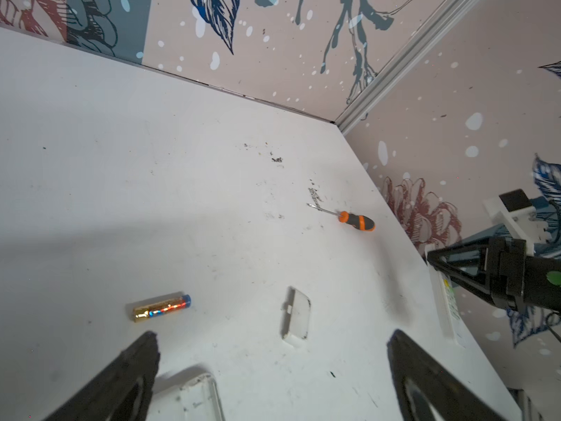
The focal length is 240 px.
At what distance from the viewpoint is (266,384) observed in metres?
0.214

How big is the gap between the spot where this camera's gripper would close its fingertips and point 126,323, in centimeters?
13.9

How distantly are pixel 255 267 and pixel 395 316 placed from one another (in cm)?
26.0

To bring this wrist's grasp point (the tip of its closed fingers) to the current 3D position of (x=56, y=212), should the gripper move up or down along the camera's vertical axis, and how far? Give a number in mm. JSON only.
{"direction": "up", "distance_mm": 47}

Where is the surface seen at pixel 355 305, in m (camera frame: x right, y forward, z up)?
(0.105, 0.341, -0.125)

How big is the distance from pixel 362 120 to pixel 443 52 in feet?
0.751

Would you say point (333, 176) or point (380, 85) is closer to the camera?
point (333, 176)

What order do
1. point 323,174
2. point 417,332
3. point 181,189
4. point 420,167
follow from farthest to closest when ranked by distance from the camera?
point 420,167, point 323,174, point 417,332, point 181,189

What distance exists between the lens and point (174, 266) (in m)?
0.215

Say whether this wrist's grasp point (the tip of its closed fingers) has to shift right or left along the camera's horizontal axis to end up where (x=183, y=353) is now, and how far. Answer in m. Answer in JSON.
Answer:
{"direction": "left", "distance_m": 0.073}

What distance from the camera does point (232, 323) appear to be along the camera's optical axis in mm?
222

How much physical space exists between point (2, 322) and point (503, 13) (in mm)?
840

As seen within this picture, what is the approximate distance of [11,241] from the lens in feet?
0.510

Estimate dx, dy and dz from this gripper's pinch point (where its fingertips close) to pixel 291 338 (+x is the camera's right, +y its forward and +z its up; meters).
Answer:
(0.015, 0.150, -0.073)

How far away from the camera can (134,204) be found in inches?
8.69

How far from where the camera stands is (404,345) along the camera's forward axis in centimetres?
8.7

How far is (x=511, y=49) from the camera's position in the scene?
48.8cm

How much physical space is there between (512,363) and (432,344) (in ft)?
0.993

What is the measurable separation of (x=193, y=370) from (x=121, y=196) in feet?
0.511

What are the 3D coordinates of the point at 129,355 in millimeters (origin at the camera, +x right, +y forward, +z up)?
(-50, 77, -45)

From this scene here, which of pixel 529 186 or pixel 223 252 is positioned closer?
pixel 223 252

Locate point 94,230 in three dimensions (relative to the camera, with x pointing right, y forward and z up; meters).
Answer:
(-0.154, 0.189, -0.015)

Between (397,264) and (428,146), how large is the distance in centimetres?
31.2

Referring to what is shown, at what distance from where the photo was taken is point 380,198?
0.612 metres

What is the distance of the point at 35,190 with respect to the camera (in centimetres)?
17.8

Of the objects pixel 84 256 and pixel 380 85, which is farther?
pixel 380 85

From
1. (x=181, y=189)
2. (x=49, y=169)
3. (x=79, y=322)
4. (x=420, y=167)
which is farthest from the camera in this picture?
(x=420, y=167)
